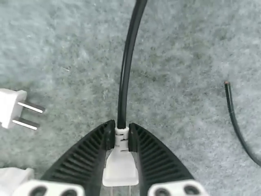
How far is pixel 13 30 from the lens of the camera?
0.118 m

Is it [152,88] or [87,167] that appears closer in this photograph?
[87,167]

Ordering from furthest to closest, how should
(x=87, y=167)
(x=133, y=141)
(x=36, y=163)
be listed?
(x=36, y=163) → (x=133, y=141) → (x=87, y=167)

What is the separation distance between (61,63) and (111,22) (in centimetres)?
4.3

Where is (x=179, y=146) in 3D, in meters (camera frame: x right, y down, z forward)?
(0.040, 0.039, 0.148)

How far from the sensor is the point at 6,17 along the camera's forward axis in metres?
0.116

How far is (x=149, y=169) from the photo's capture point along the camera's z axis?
9.0 centimetres

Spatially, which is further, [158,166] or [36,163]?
[36,163]

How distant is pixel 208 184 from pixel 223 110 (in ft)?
0.214

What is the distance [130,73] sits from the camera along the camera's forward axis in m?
0.131

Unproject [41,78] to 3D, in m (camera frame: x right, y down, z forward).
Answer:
(-0.059, -0.012, 0.125)

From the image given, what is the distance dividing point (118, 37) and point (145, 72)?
30 mm

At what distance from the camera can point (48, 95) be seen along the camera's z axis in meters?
0.128

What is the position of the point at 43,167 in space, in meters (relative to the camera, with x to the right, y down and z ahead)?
(-0.064, 0.053, 0.139)

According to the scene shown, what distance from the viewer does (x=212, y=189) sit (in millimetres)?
160

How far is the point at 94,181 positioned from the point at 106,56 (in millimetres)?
79

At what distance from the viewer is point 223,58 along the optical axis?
138 millimetres

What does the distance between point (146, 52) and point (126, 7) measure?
0.104ft

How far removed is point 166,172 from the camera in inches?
3.41

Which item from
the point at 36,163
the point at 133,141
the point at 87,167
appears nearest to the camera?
the point at 87,167

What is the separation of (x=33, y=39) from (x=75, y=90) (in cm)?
4.2

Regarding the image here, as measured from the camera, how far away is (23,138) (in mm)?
133

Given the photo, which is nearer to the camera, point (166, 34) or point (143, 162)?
point (143, 162)
